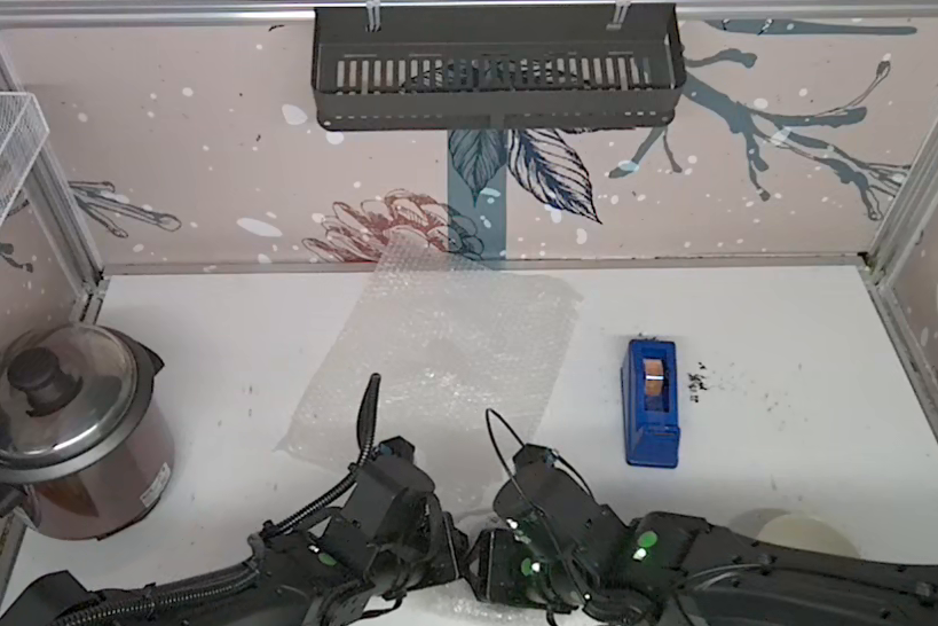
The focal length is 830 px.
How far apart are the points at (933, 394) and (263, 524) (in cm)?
94.3
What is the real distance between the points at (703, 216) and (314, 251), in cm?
58.3
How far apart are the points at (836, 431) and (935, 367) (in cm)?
22.3
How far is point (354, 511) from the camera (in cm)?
70.0
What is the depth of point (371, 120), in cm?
93.4
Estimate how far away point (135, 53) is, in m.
1.014
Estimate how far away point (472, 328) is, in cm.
115.6
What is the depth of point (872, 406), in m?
1.079
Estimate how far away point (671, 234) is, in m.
1.247
